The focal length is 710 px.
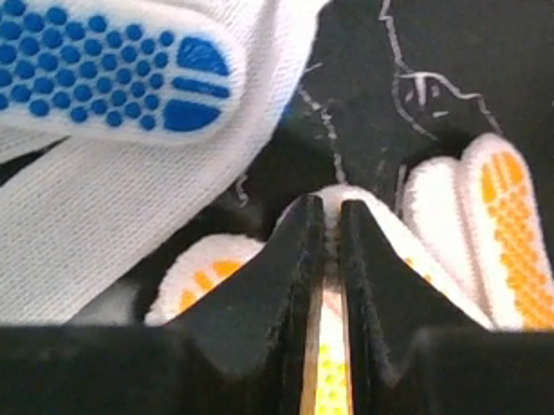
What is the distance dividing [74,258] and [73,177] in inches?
0.68

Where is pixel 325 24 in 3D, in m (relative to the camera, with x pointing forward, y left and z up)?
(0.168, -0.012, 0.045)

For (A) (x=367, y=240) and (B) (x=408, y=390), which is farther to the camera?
(A) (x=367, y=240)

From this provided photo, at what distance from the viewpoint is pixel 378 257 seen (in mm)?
108

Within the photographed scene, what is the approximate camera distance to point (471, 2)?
18.4 cm

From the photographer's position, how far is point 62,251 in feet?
0.50

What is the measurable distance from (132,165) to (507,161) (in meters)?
0.10

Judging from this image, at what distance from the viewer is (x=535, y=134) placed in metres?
0.20

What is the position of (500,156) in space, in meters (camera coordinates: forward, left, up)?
(0.180, -0.058, 0.013)

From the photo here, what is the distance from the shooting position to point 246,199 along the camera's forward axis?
0.559 feet

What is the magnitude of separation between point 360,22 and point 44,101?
0.08 meters

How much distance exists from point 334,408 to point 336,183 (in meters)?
0.06

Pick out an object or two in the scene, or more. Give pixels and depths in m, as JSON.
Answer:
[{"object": "yellow glove", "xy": [511, 228], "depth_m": 0.184}]

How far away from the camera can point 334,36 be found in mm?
170

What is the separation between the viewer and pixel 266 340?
0.08 metres

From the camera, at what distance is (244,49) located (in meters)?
0.15

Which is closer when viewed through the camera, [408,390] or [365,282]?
[408,390]

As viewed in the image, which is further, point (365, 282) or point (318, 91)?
point (318, 91)
